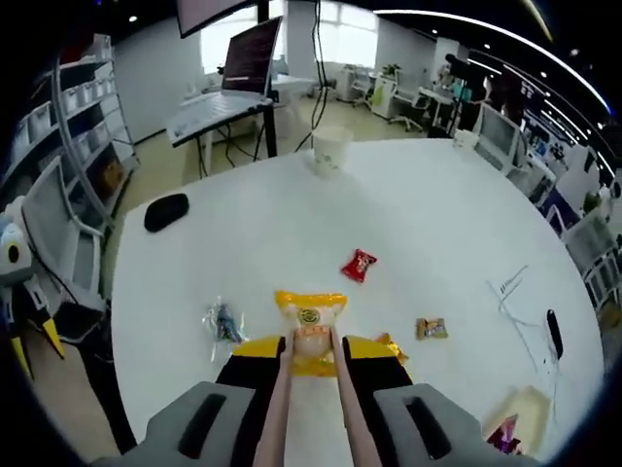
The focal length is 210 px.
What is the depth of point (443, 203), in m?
0.361
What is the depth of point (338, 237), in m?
0.294
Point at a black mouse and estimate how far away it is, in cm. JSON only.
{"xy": [166, 211], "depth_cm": 29.7}
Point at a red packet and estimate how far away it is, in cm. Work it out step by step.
Position in the image: (359, 264)
Endpoints: (350, 278), (366, 253)
Size in the image = √((366 − 350)² + (278 − 253)²) = 30 px
True size ≈ 3.9 cm
Distance = focal length × true size ÷ size in the image = 210 × 3.9 ÷ 30 = 27.3 cm
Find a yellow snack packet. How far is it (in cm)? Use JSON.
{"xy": [309, 313], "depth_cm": 13.5}
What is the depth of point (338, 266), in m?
0.264
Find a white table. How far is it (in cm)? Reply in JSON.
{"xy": [437, 224], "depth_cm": 32.1}
